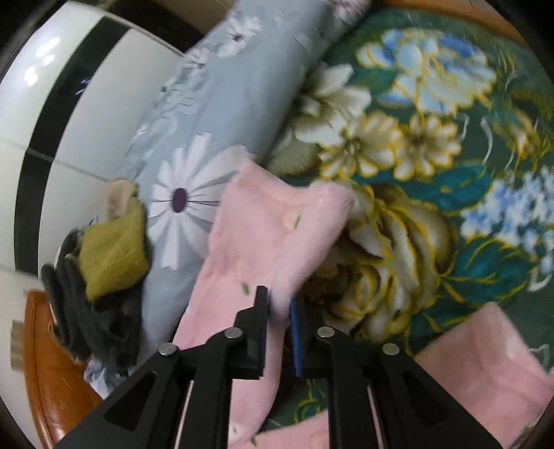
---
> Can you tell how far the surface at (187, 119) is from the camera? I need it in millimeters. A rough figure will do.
268
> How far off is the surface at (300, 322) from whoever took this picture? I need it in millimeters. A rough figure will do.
91
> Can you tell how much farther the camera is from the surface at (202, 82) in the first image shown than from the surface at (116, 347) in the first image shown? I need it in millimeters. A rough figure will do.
47
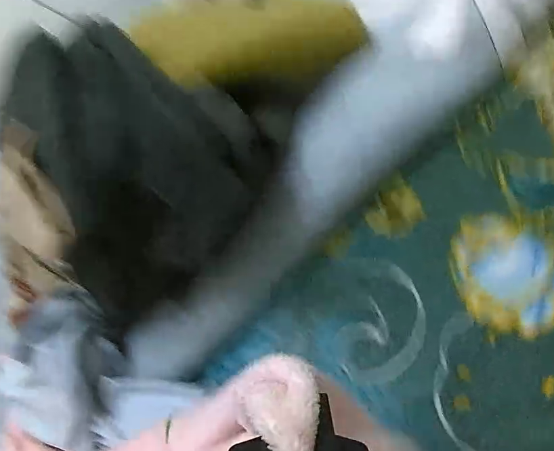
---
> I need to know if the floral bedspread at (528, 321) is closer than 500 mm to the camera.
yep
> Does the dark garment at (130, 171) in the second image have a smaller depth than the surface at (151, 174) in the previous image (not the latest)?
yep
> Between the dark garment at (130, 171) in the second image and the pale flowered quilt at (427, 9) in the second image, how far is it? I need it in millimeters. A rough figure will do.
246
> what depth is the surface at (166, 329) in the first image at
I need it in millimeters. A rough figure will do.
284
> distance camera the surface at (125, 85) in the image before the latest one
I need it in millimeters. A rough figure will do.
800
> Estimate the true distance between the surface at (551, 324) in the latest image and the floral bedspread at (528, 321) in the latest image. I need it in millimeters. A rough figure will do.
15
